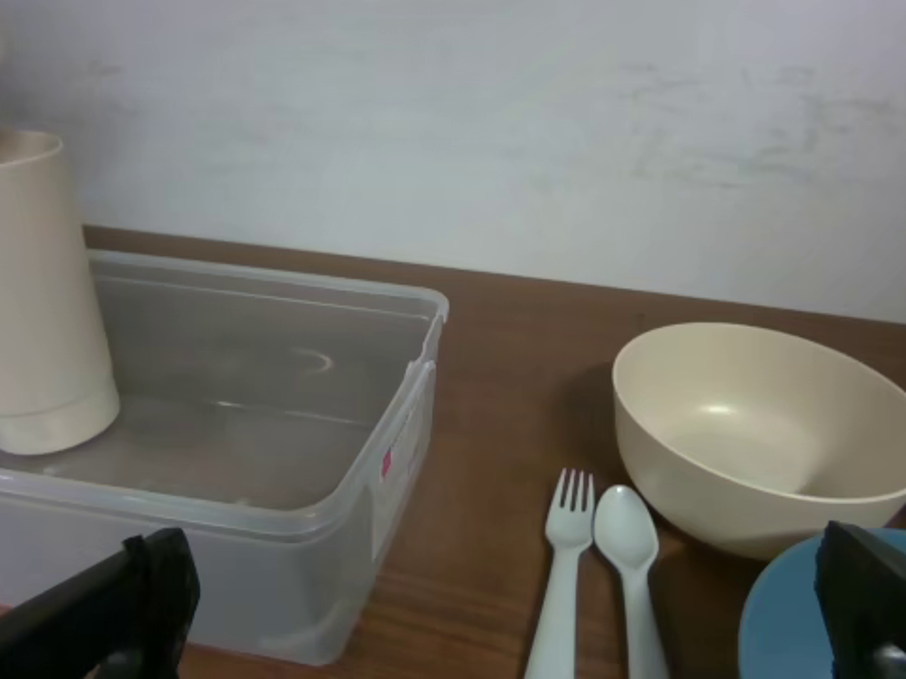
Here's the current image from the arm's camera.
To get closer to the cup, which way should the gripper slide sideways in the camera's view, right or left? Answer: left
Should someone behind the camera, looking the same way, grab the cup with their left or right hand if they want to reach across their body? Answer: right
